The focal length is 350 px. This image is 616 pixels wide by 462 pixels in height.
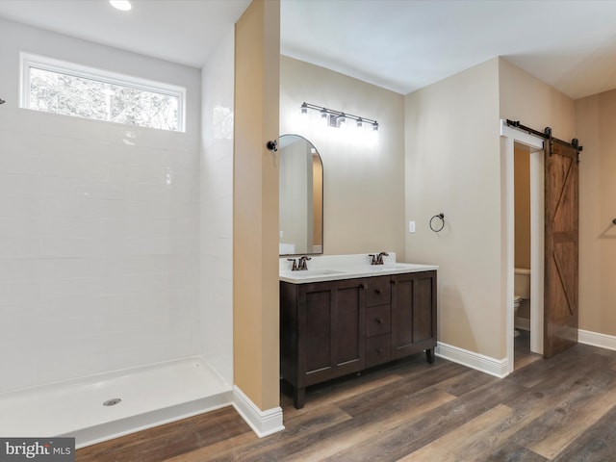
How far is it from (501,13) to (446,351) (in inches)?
110

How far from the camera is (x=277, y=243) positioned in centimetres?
210

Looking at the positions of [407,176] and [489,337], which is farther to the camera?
[407,176]

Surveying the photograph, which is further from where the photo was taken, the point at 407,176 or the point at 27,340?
the point at 407,176

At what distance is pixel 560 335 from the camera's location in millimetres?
3461

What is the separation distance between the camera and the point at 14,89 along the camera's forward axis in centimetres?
234

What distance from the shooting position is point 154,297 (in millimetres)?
2854

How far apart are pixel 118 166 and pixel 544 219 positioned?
3821 mm

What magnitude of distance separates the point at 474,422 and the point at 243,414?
1464mm

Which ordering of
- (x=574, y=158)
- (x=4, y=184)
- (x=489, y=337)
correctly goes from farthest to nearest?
(x=574, y=158) → (x=489, y=337) → (x=4, y=184)

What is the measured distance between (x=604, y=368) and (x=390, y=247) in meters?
2.12

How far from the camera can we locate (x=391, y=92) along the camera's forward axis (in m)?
3.64

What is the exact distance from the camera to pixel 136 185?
2768 millimetres

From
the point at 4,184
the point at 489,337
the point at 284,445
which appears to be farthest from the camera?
the point at 489,337

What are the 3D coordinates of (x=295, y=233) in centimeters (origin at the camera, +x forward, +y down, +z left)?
(296, 2, 11)

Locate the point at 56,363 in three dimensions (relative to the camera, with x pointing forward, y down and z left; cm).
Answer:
(247, 95, 180)

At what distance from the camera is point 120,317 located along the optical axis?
2.71 metres

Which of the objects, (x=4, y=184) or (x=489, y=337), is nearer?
(x=4, y=184)

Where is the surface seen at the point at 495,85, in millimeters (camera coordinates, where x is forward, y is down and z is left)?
(2938, -1239, -1591)

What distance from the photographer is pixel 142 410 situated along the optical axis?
214 centimetres

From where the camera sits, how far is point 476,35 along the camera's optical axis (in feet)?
8.62

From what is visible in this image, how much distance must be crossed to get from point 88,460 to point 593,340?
4.60m

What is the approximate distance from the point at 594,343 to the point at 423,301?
2211 mm
